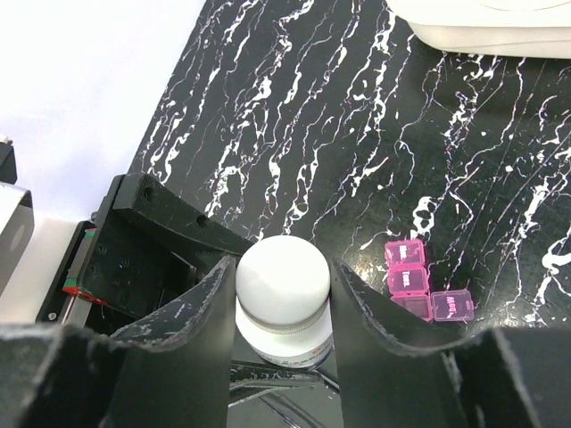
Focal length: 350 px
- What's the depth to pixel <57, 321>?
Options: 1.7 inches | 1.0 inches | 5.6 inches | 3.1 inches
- 5.6 inches
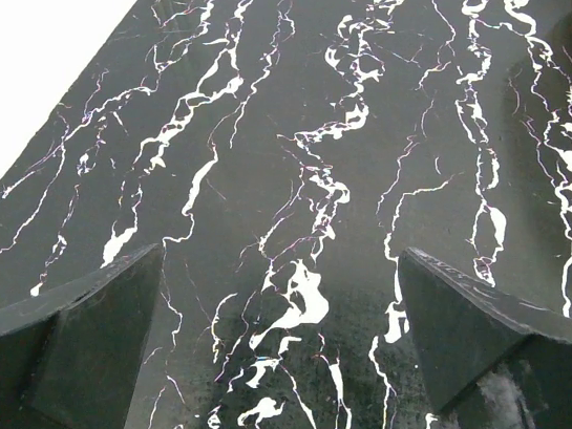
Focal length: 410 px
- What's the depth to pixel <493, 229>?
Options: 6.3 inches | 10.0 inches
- 10.0 inches
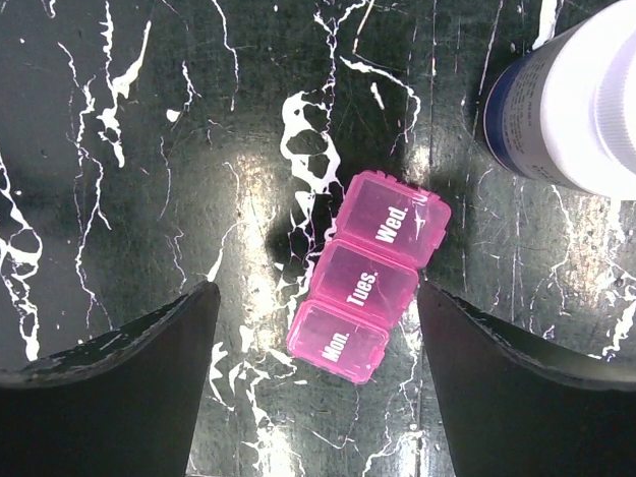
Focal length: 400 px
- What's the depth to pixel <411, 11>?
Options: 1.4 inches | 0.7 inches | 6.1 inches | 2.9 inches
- 6.1 inches
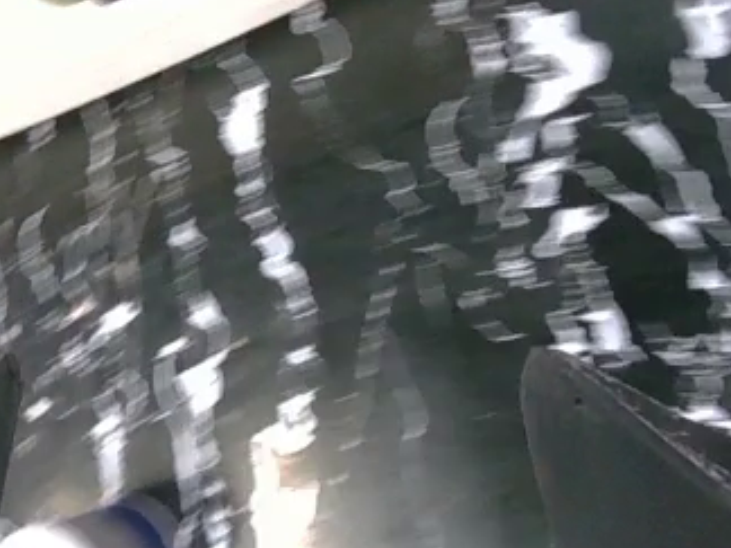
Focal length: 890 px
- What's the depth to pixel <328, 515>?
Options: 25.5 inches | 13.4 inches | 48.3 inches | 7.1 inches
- 13.4 inches
